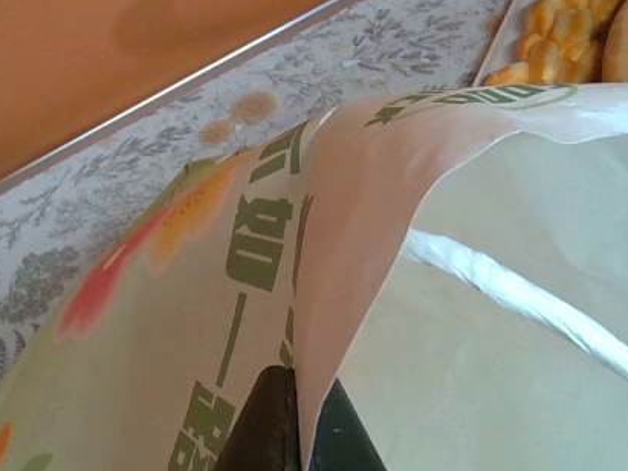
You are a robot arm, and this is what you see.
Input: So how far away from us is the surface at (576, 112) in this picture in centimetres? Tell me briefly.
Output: The surface at (576, 112) is at a depth of 9.8cm.
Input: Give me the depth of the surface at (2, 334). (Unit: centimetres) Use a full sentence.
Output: Relative to the camera, the surface at (2, 334) sits at a depth of 41.1cm.
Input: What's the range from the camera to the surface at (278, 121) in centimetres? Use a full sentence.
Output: The range from the camera to the surface at (278, 121) is 48.7cm.
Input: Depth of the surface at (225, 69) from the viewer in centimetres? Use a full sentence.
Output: As far as I can tell, the surface at (225, 69) is 54.2cm from the camera.
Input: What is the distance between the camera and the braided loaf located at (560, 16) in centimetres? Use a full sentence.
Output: From the lens, the braided loaf located at (560, 16) is about 45.8cm away.
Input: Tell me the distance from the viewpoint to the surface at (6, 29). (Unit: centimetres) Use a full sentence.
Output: As far as I can tell, the surface at (6, 29) is 45.3cm from the camera.
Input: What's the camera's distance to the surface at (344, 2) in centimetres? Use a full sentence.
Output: Looking through the camera, the surface at (344, 2) is about 57.2cm away.
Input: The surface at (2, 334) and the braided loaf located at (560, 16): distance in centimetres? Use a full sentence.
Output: The distance separating the surface at (2, 334) and the braided loaf located at (560, 16) is roughly 47.7cm.
